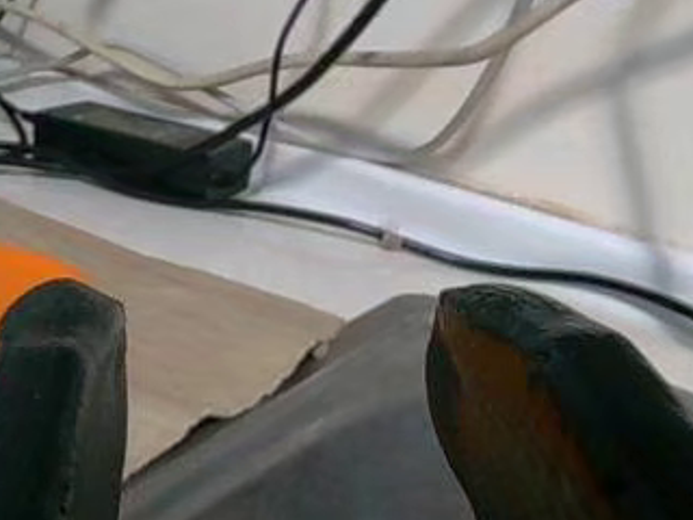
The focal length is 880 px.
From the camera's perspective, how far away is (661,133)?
0.426 m

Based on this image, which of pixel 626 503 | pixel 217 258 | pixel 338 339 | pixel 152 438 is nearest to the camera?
pixel 626 503

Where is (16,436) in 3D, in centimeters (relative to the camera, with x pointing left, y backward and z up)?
(2.5, -6.3, -1.3)

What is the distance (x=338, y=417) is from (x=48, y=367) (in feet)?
0.813

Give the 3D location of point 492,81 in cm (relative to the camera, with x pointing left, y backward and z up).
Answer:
(-7.3, -45.4, 9.2)

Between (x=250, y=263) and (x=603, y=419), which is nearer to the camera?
(x=603, y=419)

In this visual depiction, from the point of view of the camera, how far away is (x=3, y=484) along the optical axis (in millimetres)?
59

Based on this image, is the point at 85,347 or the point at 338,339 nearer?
the point at 85,347

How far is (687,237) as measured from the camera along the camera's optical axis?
43.3 cm

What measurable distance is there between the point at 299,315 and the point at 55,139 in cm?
25.3

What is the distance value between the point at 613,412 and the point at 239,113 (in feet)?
1.529

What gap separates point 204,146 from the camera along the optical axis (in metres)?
0.480

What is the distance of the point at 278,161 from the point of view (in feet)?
1.699

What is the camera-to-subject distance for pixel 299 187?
513 mm

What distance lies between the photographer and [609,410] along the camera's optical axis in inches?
2.84

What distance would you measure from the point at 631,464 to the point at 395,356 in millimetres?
289

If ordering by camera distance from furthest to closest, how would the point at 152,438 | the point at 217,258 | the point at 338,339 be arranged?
the point at 217,258, the point at 338,339, the point at 152,438

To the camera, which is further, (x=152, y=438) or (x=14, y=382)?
(x=152, y=438)

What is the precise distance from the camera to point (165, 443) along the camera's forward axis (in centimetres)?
26.0

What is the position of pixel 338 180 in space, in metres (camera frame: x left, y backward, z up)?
(0.005, -0.507, 0.047)

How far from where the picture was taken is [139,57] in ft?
1.835

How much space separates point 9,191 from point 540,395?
1.492 feet

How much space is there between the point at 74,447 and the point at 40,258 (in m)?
0.310
